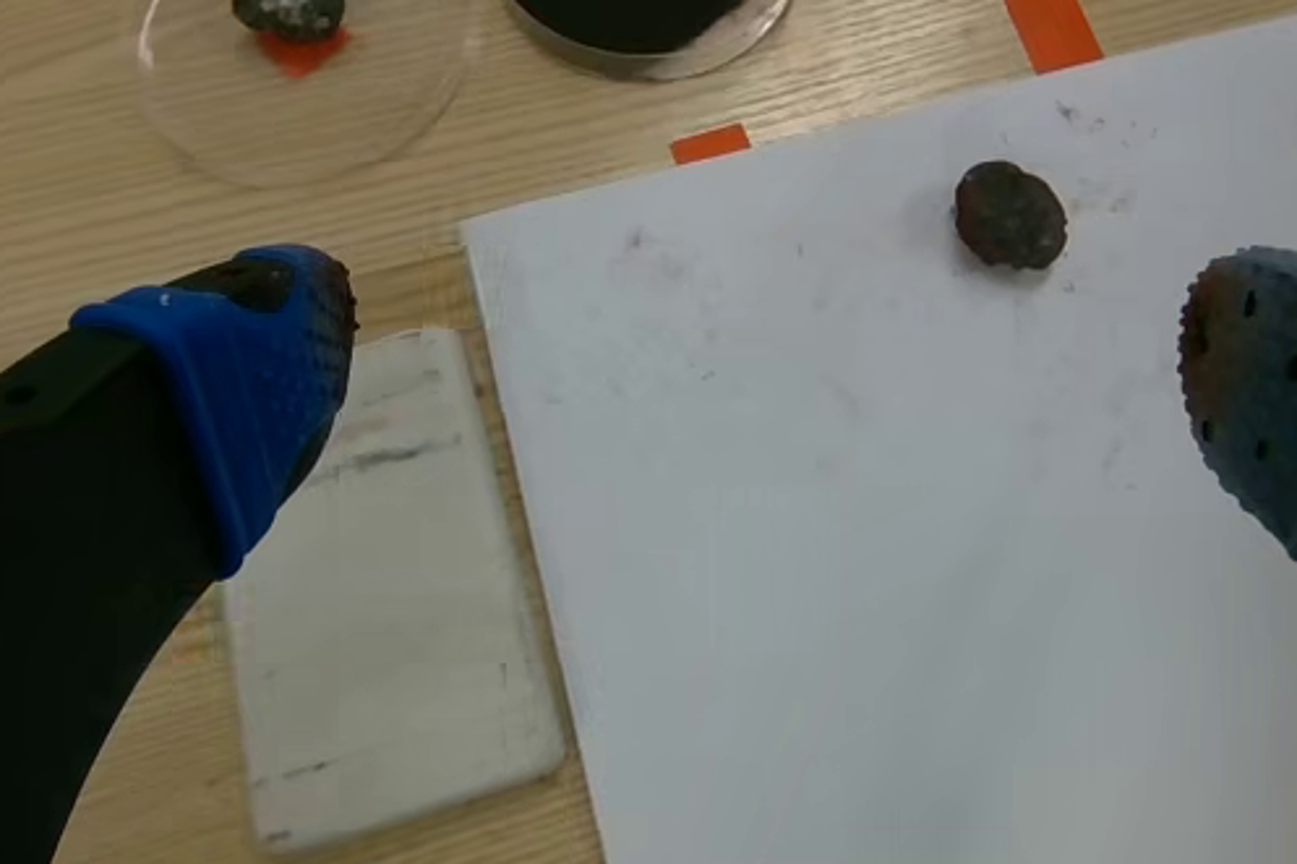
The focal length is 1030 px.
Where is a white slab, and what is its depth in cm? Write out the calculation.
Position in the image: (397, 703)
Edge pixels: (230, 623), (513, 550)
Span in pixels = sqrt((513 - 230)^2 + (623 - 550)^2) = 292 px
Real span: about 6.2 cm
Distance from the camera = focal length * real span / span in pixels = 1030 * 6.2 / 292 = 21.9 cm
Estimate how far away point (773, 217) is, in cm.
26.4
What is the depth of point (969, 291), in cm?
25.7
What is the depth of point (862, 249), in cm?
26.1
